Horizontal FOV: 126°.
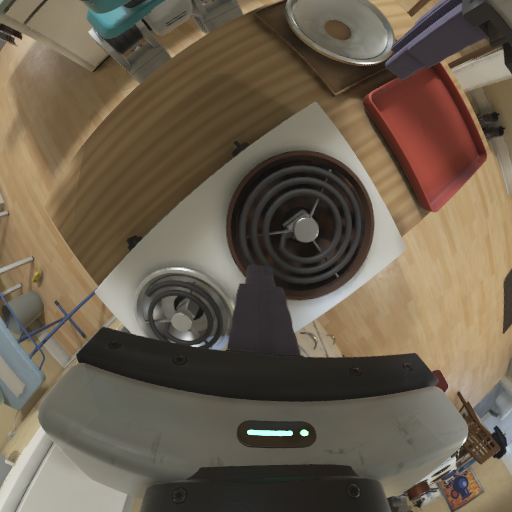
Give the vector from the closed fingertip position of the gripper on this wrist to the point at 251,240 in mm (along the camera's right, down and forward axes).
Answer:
(-7, -38, 65)

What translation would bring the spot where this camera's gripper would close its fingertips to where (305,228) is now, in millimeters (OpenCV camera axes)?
(56, -52, 60)

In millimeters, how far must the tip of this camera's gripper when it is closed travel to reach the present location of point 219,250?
98

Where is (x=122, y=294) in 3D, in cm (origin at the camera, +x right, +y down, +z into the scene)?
(-20.0, 5.8, 30.6)

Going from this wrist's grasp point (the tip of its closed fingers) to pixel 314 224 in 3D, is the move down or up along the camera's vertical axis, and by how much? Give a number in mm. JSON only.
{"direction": "up", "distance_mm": 56}

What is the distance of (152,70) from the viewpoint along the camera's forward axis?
0.467 meters

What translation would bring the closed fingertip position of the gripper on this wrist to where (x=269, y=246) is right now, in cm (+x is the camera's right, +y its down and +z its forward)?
(1.4, -3.1, 6.5)

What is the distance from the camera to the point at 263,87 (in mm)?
291

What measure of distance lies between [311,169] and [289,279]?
13.4 cm

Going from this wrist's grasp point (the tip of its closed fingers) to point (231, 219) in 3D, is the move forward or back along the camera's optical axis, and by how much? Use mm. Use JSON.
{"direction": "forward", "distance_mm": 62}

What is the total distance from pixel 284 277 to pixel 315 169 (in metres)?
0.134

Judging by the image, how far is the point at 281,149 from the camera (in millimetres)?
255

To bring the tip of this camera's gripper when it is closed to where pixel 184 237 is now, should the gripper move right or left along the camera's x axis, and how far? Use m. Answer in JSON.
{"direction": "left", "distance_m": 0.092}

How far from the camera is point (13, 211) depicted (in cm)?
113.3

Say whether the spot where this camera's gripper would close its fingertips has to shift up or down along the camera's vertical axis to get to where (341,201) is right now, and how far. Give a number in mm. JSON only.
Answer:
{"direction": "up", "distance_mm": 84}

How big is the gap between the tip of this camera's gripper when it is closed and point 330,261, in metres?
0.116

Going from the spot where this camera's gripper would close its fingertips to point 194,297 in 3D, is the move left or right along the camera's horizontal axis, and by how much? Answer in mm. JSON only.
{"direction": "left", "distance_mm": 82}

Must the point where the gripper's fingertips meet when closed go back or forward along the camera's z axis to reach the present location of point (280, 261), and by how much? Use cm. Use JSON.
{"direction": "forward", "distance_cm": 7.0}

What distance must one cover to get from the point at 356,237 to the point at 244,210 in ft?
0.462

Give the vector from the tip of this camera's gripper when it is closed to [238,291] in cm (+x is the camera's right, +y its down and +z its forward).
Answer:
(-1.3, 0.3, -6.1)
